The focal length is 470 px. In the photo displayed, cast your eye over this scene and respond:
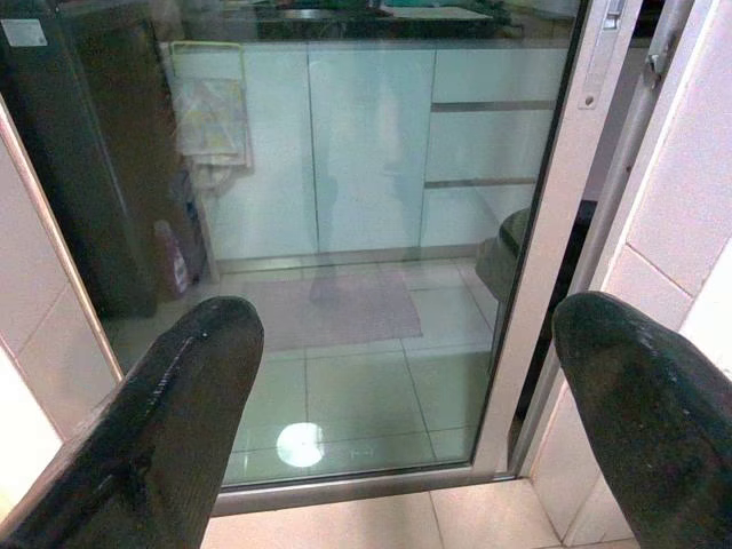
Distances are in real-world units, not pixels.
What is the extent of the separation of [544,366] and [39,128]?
0.761m

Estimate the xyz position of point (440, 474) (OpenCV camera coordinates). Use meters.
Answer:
(0.138, 0.379, 0.885)

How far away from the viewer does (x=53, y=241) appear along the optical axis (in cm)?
47.9

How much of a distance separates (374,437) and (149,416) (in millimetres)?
852

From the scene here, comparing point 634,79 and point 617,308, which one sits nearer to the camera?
point 617,308

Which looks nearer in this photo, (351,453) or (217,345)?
(217,345)

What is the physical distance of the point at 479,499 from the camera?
2.854 feet

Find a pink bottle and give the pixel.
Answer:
(169, 256)

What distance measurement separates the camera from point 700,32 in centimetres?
44.4

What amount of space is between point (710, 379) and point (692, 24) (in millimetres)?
532

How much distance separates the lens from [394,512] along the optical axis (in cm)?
85.6

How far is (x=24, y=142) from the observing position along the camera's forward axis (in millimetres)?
453

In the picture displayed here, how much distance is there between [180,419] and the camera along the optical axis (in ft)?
0.218

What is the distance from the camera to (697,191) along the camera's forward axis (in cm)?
46.8

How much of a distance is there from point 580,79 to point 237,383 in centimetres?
50.7

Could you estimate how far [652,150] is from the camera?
509 mm

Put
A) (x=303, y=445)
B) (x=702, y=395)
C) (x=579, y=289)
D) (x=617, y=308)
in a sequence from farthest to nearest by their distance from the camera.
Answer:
1. (x=303, y=445)
2. (x=579, y=289)
3. (x=617, y=308)
4. (x=702, y=395)

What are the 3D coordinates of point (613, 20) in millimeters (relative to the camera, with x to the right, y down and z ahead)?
(235, -245, 444)
